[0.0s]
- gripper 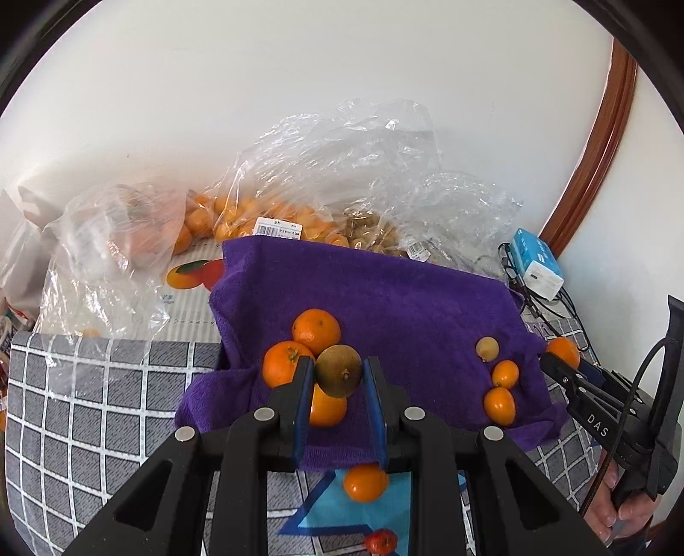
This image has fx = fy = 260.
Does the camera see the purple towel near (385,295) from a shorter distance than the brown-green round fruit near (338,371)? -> No
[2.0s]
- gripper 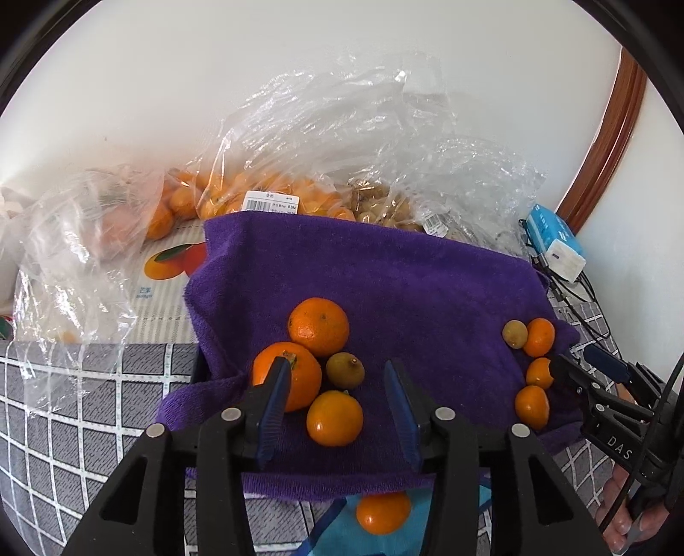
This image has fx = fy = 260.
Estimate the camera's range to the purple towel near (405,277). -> Around 24.5cm
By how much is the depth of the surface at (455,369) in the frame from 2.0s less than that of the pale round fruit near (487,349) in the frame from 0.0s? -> 5.5cm
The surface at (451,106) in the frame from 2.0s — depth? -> Around 26.0cm
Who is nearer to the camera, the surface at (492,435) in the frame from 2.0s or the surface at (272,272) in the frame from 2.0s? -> The surface at (492,435) in the frame from 2.0s
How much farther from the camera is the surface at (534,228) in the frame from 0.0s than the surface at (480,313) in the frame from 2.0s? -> 25.9cm
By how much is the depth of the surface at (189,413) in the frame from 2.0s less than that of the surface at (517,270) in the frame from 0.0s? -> 31.3cm
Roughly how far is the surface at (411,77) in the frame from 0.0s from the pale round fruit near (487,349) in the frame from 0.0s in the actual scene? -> Around 36.0cm
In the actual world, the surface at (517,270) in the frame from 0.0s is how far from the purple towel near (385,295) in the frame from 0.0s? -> Around 32.8cm
